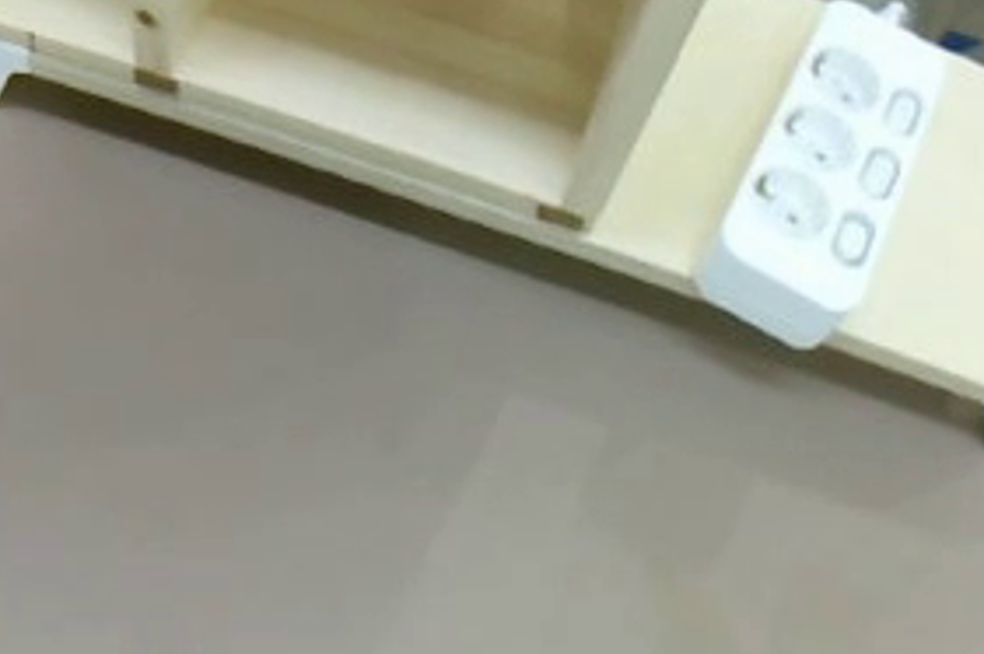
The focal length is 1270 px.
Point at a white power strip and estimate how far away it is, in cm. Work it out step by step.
Pixel: (789, 260)
Edge pixels: (764, 138), (897, 202)
Size in the image = √((897 − 764)² + (202 − 138)²) = 148 px
Physical size ≈ 6.7 cm
Depth = focal length × physical size ÷ size in the image = 1270 × 6.7 ÷ 148 = 57.5 cm
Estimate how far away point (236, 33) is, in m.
0.541
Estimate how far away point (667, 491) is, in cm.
57.9
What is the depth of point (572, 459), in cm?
57.5
